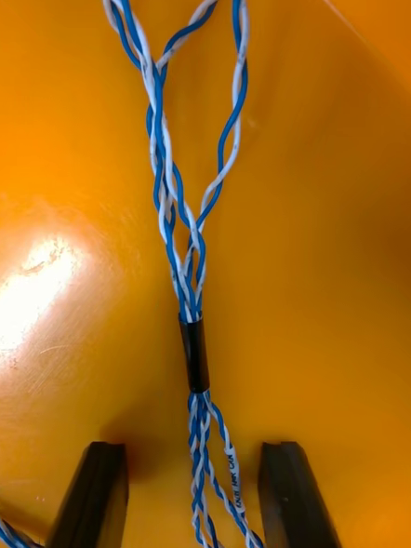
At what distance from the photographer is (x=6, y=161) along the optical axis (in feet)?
0.258

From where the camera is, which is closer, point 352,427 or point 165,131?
point 165,131

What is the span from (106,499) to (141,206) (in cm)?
6.6

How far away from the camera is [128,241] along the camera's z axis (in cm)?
8.3

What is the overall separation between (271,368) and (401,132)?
60 mm

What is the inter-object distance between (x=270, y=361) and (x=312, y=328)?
0.52 inches

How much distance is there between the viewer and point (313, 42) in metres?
0.071

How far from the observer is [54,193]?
8.1 cm

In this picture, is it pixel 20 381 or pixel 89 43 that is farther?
pixel 20 381

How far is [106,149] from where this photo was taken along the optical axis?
0.078 m

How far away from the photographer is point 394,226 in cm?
8.1

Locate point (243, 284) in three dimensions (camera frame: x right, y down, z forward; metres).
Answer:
(0.009, 0.002, 0.086)

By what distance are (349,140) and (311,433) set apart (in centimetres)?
7.4

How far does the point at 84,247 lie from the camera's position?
8.4cm

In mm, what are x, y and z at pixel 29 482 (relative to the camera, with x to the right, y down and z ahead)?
(-52, 62, 106)

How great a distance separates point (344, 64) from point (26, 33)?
6.3 centimetres

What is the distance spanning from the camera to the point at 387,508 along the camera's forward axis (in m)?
0.106

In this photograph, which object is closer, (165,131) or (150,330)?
(165,131)

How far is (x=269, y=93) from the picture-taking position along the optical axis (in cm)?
7.4

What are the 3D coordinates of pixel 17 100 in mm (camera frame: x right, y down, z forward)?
(-39, -36, 75)

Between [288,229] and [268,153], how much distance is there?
1.7 centimetres
